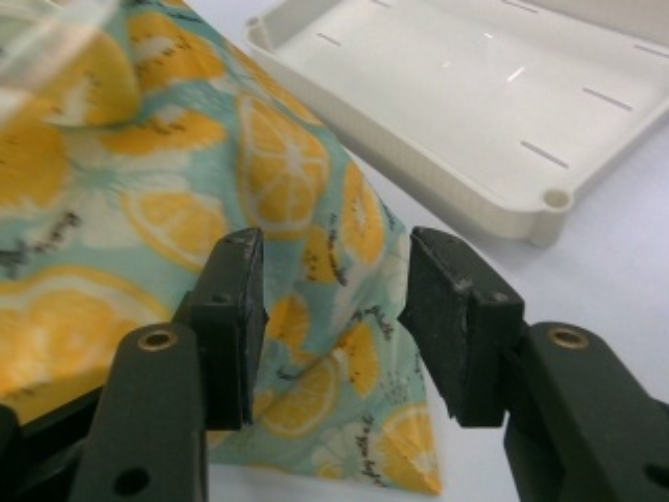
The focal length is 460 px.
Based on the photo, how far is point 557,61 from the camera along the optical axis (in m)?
0.347

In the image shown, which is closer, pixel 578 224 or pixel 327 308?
pixel 327 308

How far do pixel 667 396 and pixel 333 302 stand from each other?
0.171m

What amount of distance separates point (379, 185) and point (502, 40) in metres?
0.166

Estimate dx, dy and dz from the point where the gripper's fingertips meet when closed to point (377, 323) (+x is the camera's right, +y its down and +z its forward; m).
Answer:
(0.018, 0.030, 0.116)

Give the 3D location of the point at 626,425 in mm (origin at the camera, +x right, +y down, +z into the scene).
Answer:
(34, 20, 55)

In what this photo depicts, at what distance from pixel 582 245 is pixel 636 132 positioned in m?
0.068

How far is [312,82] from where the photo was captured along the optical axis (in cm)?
34.5

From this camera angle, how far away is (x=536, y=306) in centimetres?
26.0

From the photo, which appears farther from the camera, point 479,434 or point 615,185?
point 615,185

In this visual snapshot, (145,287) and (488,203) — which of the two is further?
(488,203)

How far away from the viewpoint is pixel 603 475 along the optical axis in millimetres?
49

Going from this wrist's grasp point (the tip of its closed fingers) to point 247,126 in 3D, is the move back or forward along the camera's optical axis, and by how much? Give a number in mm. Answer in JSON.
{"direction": "forward", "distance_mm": 31}

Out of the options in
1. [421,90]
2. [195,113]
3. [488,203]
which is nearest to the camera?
[195,113]

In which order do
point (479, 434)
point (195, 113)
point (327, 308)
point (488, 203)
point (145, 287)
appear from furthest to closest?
point (488, 203)
point (479, 434)
point (327, 308)
point (195, 113)
point (145, 287)

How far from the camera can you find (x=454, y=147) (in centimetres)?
32.8

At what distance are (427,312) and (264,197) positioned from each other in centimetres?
7.3

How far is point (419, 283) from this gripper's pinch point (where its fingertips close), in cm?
2.0

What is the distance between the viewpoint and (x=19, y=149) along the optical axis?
0.384 feet

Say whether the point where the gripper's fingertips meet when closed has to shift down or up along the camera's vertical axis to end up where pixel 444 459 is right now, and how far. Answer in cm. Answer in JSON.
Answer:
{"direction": "down", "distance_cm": 9.8}

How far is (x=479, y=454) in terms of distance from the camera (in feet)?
0.746

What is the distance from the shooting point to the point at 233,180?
0.137m

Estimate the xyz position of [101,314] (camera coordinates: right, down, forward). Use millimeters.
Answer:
(-60, 16, 114)

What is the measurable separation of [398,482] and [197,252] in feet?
0.550

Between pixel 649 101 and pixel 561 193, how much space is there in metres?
0.126

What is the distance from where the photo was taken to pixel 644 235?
26.7cm

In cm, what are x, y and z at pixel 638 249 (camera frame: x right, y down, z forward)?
(17.1, -0.1, 26.4)
